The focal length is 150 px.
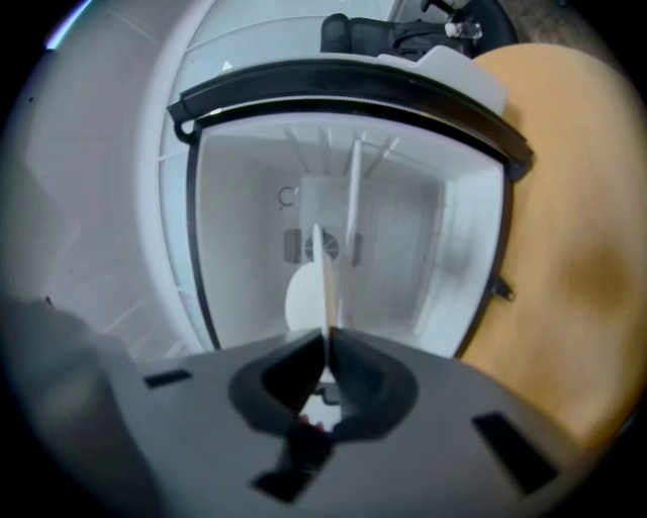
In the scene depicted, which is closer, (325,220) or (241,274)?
(241,274)

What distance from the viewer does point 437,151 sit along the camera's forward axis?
137mm

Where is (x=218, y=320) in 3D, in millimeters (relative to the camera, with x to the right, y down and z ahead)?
(-163, 99, 193)

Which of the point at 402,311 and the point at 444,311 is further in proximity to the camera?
the point at 402,311

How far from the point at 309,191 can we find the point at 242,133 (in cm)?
20.5

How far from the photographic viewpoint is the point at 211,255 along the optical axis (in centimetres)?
17.9

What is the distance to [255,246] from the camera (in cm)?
29.8

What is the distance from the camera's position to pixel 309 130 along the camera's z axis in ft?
0.450

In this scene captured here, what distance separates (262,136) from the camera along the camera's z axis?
0.144m

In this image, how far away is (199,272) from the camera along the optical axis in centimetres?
17.1

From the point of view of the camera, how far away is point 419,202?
0.318m

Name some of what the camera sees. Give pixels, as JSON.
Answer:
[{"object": "plate", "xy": [326, 273]}]

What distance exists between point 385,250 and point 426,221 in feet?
0.395

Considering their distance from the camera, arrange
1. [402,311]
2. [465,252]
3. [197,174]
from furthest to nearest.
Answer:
[402,311] > [465,252] > [197,174]

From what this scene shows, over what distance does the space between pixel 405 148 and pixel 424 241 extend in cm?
24.2

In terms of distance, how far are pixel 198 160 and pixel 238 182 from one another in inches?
3.05

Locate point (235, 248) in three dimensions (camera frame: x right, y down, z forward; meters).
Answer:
(-0.151, -0.012, 0.230)

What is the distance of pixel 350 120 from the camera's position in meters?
0.121
